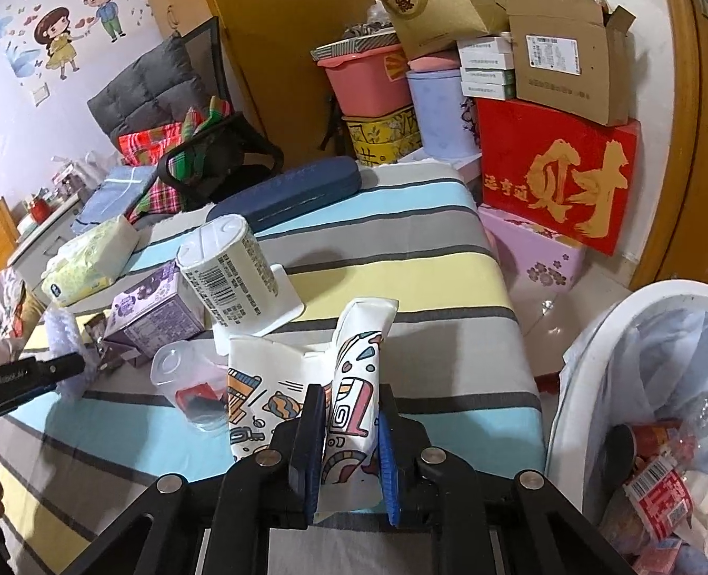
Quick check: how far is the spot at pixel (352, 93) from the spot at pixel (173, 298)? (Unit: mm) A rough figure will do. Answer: About 836 millimeters, straight-line.
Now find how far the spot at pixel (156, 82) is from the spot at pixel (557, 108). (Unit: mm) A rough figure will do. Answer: About 884 millimeters apart.
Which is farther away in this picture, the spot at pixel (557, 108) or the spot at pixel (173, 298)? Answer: It's the spot at pixel (557, 108).
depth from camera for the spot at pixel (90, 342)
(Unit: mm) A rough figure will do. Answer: 218 millimeters or so.
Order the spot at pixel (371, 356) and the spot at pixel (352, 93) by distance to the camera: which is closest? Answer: the spot at pixel (371, 356)
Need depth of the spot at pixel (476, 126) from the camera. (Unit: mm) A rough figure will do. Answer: About 727 millimeters from the camera.
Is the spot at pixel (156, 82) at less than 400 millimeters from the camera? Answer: no
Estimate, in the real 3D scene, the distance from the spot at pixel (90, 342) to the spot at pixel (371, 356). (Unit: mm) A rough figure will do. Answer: Roughly 271 millimeters.
